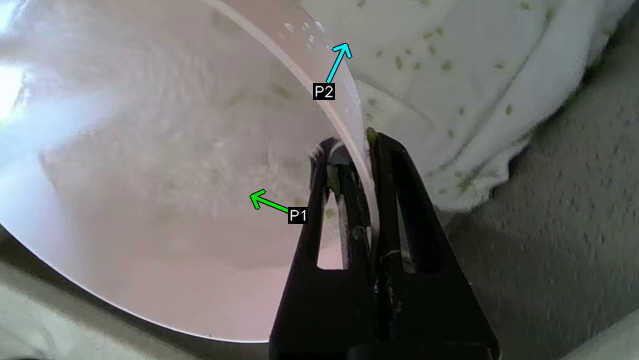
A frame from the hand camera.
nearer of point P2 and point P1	Point P1
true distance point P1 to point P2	9.1 inches
